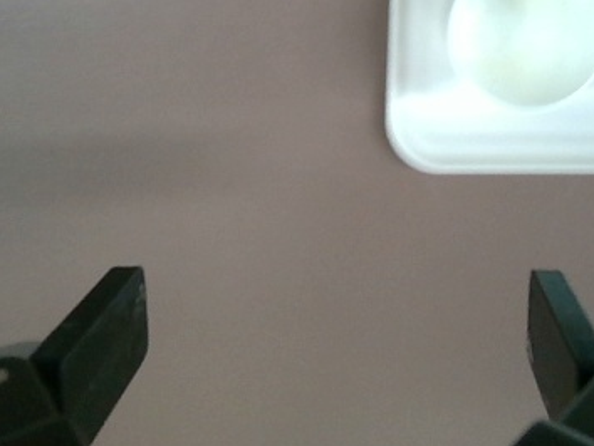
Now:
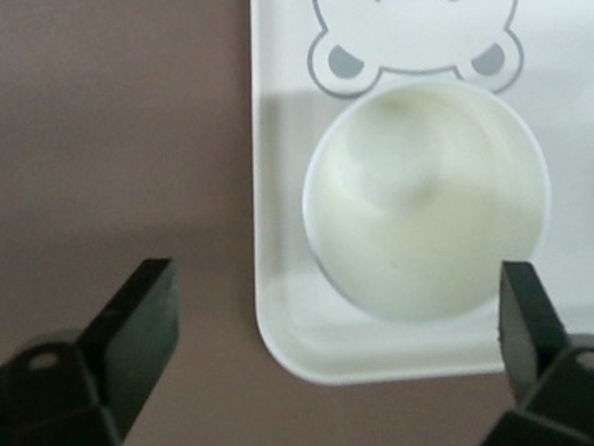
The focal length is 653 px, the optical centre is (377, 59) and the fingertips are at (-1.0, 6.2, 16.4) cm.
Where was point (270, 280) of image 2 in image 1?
[397, 99]
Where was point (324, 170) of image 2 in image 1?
[444, 19]
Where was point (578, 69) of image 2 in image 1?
out of view
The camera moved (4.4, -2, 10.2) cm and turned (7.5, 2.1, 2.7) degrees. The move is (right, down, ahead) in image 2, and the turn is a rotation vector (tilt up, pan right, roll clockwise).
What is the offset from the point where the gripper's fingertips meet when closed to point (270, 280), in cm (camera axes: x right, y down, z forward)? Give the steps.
Same point in image 1: (397, 99)
Lens distortion: small
With the camera's turn undone = (397, 99) rotated by (-7.5, -2.1, -2.7) degrees = (377, 185)
Shift in x = 377 − 270 = 107 px
Pixels from centre = 377 − 377 = 0 px
Depth = (focal length × move right − pixels from centre × move ahead) / shift = (653 × 4.4 − 0 × 10.2) / 107 = (2873.2 − 0) / 107 = 2873.2 / 107 = 26.9 cm
Right of the camera = (x − centre x) × depth / focal length = (270 − 377) × 26.9 / 653 = -4.4 cm
Down from the camera = (y − centre y) × depth / focal length = (280 − 59) × 26.9 / 653 = 9.1 cm
Offset = (right, down, depth) − fingertips = (-4.4, 9.1, 26.9) − (-1.0, 6.2, 16.4) = (-3.4, 2.9, 10.5) cm
Between the fingers? no
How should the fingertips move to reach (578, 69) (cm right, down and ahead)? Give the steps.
Same point in image 1: out of view, so can't triangulate
Depth ≈ 28.7 cm
Right of the camera = (x − centre x) × depth / focal length = (578 − 377) × 28.7 / 653 = 8.8 cm
Down from the camera = (y − centre y) × depth / focal length = (69 − 59) × 28.7 / 653 = 0.4 cm
Offset = (right, down, depth) − fingertips = (8.8, 0.4, 28.7) − (-1.0, 6.2, 16.4) = (9.8, -5.8, 12.3) cm
Between the fingers? no
